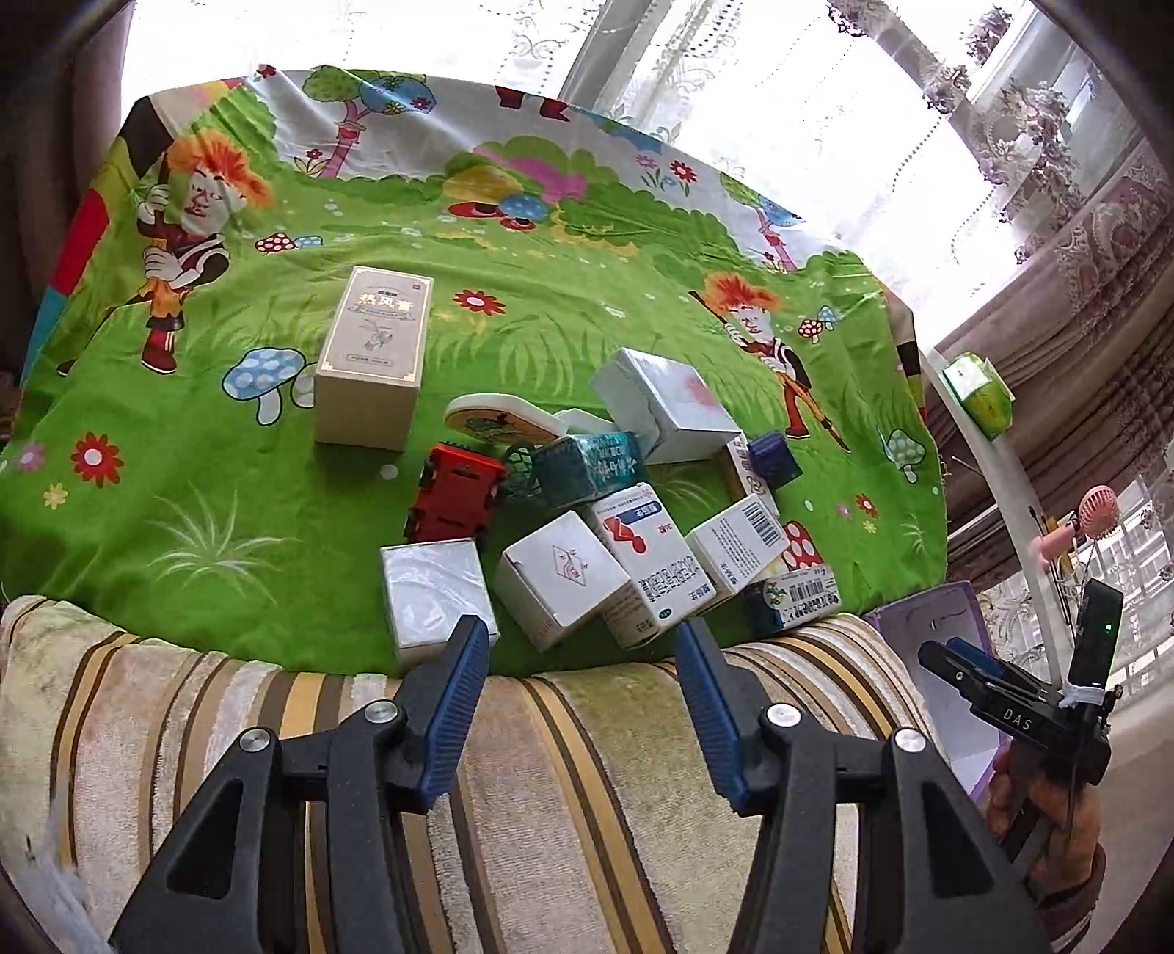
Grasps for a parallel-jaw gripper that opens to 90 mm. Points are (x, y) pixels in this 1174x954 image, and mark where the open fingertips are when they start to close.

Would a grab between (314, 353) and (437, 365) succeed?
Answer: Yes

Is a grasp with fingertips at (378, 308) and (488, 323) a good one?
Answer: No

